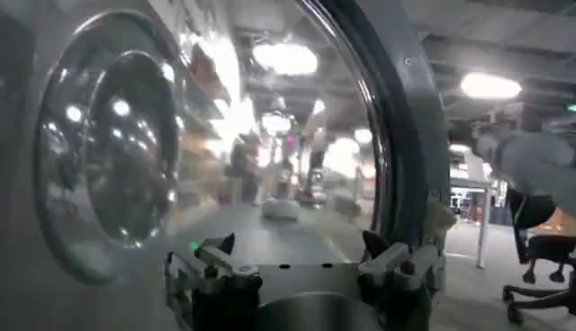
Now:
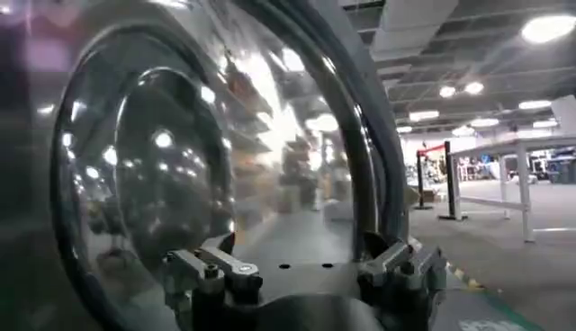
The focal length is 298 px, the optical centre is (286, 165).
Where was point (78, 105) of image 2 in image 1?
[66, 72]
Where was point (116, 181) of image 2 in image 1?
[82, 138]
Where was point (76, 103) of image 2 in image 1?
[64, 71]
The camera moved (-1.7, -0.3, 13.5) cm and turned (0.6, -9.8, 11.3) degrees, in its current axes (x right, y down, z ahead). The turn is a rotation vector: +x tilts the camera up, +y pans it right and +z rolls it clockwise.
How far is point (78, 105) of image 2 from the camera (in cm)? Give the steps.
Same point in image 1: (66, 72)
Lens distortion: small
Without the rotation = (66, 72) rotated by (-0.6, 9.8, -11.3) degrees = (125, 120)
Disparity in x = 125 − 78 = 47 px
Pixels from centre = 125 − 286 = -161 px
Depth = (focal length × move right − pixels from centre × move ahead) ÷ disparity = (298 × (-1.7) − (-161) × 13.5) ÷ 47 = (-506.6 − (-2173.5)) ÷ 47 = 1666.9 ÷ 47 = 35.5 cm
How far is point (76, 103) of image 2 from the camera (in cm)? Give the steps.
Same point in image 1: (64, 71)
Lens distortion: small
Without the rotation = (64, 71) rotated by (-0.6, 9.8, -11.3) degrees = (123, 120)
Disparity in x = 123 − 76 = 47 px
Pixels from centre = 123 − 286 = -163 px
Depth = (focal length × move right − pixels from centre × move ahead) ÷ disparity = (298 × (-1.7) − (-163) × 13.5) ÷ 47 = (-506.6 − (-2200.5)) ÷ 47 = 1693.9 ÷ 47 = 36.0 cm
